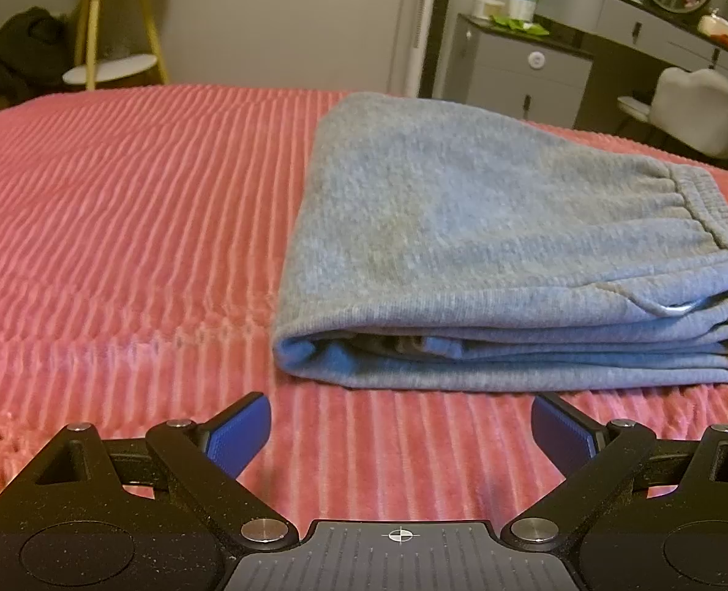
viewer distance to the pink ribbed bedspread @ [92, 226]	342 mm.
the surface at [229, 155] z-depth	441 mm.
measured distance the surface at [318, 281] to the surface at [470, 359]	99 mm.
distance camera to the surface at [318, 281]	264 mm.
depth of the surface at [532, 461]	226 mm.
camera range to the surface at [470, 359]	256 mm.
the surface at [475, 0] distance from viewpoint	1574 mm.
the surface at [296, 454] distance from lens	221 mm.
